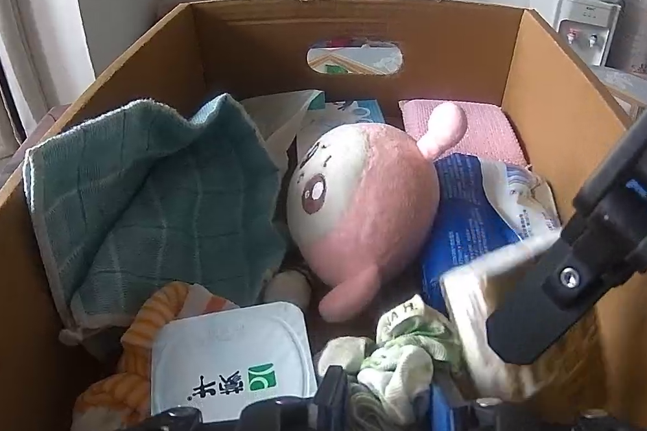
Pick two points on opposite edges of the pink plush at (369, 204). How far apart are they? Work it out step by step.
Physical size ≈ 7.8 cm
Opposite edges: (293, 176), (430, 227)
Size in pixels = sqrt((430 - 293)^2 + (227 - 176)^2) = 146 px
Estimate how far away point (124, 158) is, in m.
0.21
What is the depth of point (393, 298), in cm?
25.2
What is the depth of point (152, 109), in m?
0.22
